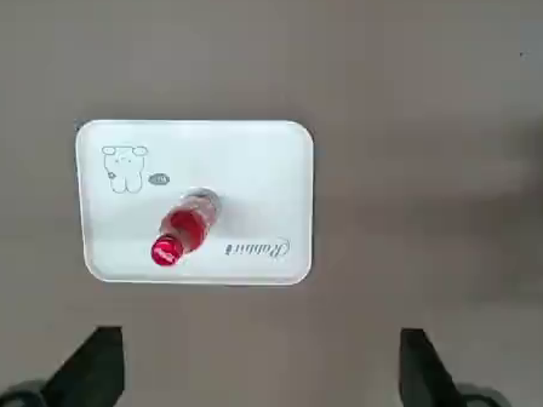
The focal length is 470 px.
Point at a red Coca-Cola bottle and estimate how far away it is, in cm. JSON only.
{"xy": [186, 224], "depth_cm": 49.4}
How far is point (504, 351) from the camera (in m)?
0.66
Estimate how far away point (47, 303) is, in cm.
65.7
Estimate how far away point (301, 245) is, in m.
0.63
